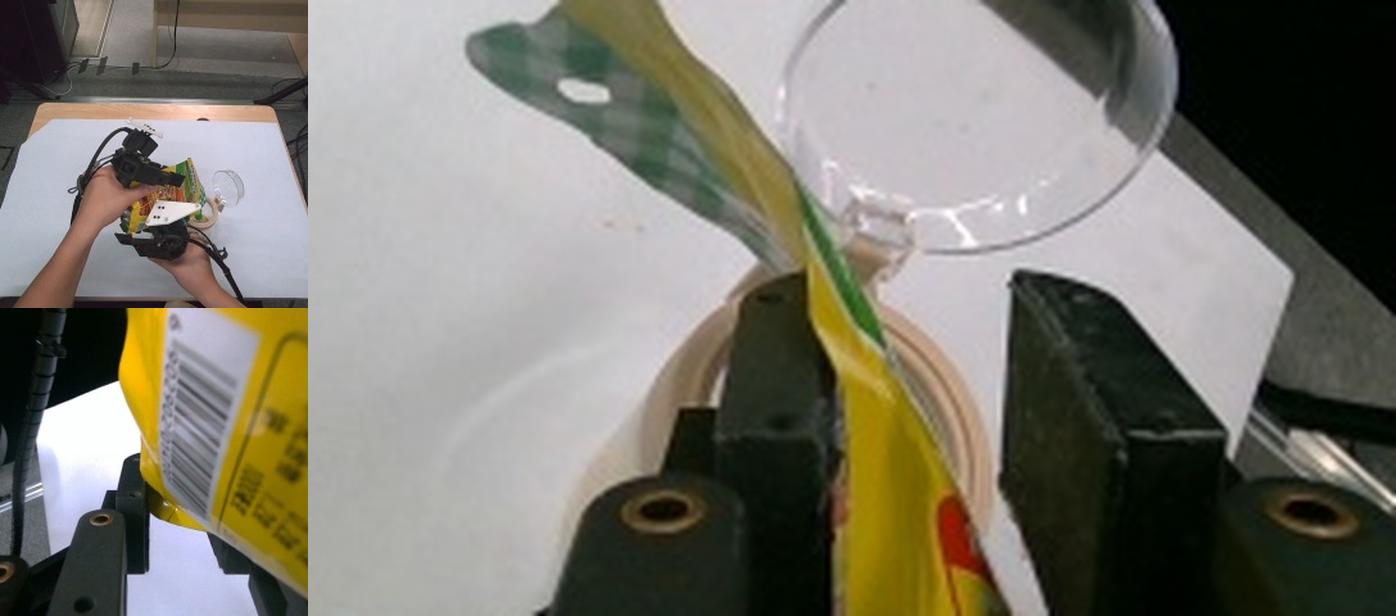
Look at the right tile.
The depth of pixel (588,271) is 31.6 centimeters.
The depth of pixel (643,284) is 32.3 centimeters.
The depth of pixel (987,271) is 39.3 centimeters.
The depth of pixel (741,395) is 8.6 centimeters.
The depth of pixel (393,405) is 27.1 centimeters.
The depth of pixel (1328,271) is 152.7 centimeters.
